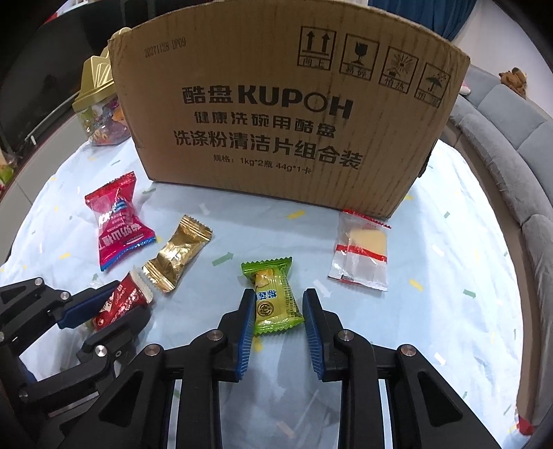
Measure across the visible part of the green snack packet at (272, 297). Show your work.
Real size ≈ 4.2 cm
Edges: (266, 260), (279, 330)
Size in pixels = √((279 − 266)² + (330 − 260)²) = 71 px
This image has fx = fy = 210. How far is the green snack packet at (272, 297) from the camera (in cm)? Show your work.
Distance from the camera = focal length × real size / size in pixels = 210 × 4.2 / 71 = 12.4 cm
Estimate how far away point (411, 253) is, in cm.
15.2
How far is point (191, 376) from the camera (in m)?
0.053
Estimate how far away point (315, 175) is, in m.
0.144
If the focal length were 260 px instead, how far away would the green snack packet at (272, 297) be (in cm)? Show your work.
Distance from the camera = focal length × real size / size in pixels = 260 × 4.2 / 71 = 15.4 cm
